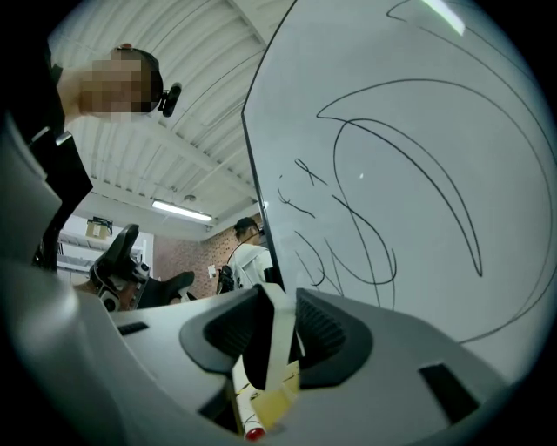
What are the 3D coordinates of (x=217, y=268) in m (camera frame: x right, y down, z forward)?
(-1.580, 1.200, 3.134)

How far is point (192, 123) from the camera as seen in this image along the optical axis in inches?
47.85

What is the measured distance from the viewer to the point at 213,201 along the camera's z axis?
2.85 metres

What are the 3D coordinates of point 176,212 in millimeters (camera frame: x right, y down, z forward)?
(-1862, -191, 2051)

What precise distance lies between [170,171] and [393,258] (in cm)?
260.1

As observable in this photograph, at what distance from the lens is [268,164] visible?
0.726 ft

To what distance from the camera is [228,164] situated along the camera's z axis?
2.02 metres

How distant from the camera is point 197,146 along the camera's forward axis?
60.54 inches

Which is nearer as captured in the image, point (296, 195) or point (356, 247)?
point (356, 247)

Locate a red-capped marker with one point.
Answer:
(253, 431)

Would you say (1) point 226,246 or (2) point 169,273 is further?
(2) point 169,273

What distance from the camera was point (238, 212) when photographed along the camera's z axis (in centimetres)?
323.3

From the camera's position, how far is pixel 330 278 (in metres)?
0.12

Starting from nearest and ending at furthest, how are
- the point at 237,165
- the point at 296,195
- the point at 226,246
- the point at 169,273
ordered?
the point at 296,195 → the point at 237,165 → the point at 226,246 → the point at 169,273

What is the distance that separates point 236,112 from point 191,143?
741 millimetres

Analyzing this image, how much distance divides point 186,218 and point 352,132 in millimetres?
3735

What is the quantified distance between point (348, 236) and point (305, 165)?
0.09m

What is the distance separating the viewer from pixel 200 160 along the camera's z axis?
1602 millimetres
